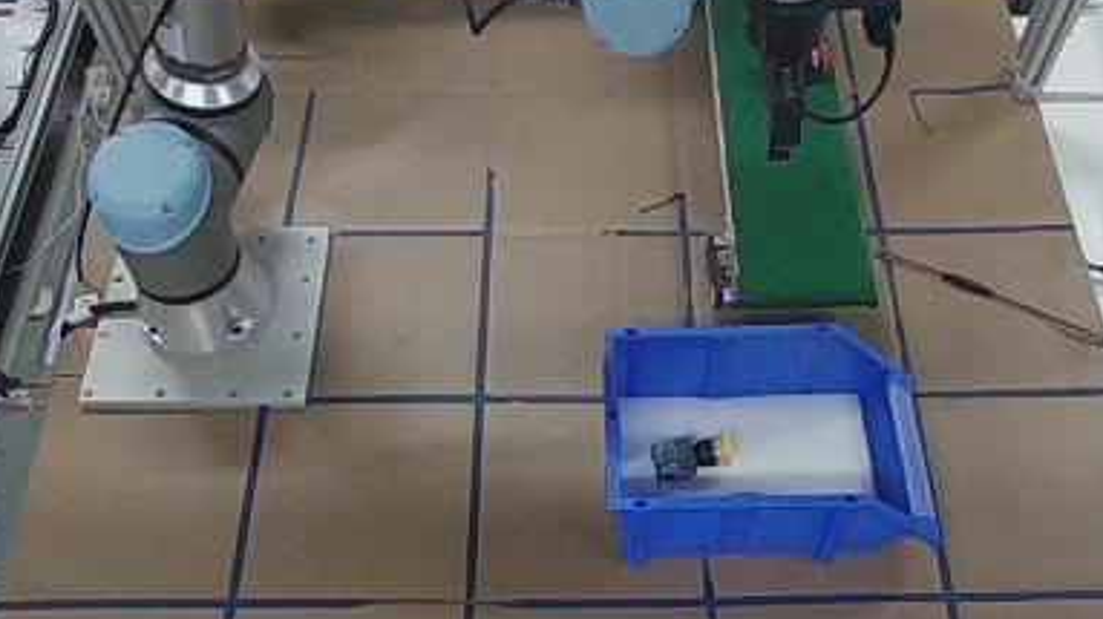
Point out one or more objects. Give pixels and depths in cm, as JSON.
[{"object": "yellow mushroom push button", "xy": [675, 459], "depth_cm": 107.9}, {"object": "red black wire pair", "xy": [960, 283], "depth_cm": 125.1}, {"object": "green conveyor belt", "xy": [799, 226], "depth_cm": 121.2}]
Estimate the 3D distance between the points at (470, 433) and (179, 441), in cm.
31.6
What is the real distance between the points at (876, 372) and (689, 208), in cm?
34.1
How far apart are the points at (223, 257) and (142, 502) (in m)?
0.271
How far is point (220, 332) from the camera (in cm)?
117.0
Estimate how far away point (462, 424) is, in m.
1.162
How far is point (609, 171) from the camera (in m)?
1.347
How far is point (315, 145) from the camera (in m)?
1.371
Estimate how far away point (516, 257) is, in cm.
128.0
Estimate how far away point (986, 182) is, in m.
1.329
